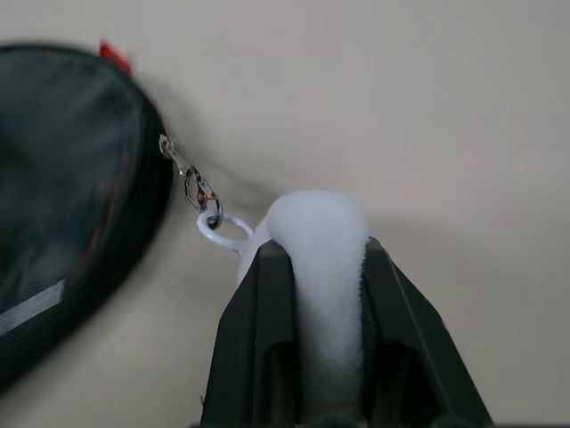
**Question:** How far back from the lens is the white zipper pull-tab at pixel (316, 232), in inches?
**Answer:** Roughly 2.9 in

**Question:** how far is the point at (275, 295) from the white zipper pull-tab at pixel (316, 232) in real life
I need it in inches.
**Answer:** Roughly 0.7 in

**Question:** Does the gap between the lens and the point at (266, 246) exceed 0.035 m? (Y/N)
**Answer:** Y

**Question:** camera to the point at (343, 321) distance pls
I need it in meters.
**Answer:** Roughly 0.065 m

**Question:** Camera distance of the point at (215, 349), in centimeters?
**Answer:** Roughly 5.8 cm

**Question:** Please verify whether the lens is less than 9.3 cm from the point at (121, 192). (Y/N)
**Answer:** N

